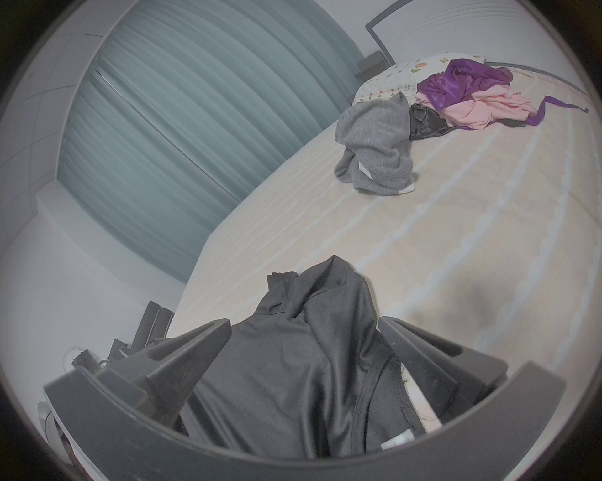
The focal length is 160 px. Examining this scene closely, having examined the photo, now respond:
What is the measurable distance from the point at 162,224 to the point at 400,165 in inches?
83.10

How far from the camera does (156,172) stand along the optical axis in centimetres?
114.3

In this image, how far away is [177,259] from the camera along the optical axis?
70.97 inches

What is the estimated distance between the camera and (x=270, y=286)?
270mm

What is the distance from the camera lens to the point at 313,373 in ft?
0.490

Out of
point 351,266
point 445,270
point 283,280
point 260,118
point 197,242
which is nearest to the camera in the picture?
point 445,270

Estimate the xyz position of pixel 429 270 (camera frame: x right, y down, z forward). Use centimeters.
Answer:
(13.5, 3.1, 14.2)

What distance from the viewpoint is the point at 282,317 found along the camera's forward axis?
22.4 cm

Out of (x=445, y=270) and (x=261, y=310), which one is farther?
(x=261, y=310)

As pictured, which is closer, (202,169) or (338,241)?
(338,241)

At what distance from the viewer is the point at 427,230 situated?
166 mm

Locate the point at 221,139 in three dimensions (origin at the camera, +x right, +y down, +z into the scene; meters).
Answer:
(-0.651, -0.835, 1.119)

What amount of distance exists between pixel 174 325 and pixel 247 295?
0.626 metres

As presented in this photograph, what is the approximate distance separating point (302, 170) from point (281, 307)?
55.3 centimetres

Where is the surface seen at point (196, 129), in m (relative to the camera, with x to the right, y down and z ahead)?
(-0.854, -0.913, 1.024)

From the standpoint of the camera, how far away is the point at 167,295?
177.6 cm

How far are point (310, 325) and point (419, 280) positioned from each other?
13.3 centimetres

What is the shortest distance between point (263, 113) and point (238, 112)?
0.200m

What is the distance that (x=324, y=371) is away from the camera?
0.142m

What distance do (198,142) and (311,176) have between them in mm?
1228

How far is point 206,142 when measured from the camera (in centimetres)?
110.6

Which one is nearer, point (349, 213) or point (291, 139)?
point (349, 213)

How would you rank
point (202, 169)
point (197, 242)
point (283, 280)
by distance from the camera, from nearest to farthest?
point (283, 280), point (202, 169), point (197, 242)
